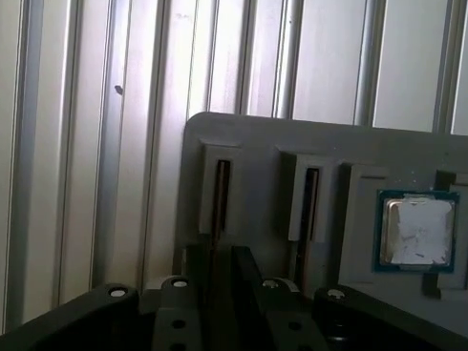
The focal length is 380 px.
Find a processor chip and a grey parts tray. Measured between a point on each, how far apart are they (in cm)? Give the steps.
Processor chip: pixel (414, 222), depth: about 16.1 cm
Grey parts tray: pixel (275, 155), depth: about 16.9 cm
Gap across the image: about 6.5 cm
Depth gap = 16.9 - 16.1 = 0.8 cm
Distance = sqrt(gap across the image^2 + depth gap^2) = sqrt(6.5^2 + 0.8^2) = 6.5 cm
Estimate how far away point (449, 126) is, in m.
0.179
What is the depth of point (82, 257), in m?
0.180
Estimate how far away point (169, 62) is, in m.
0.175
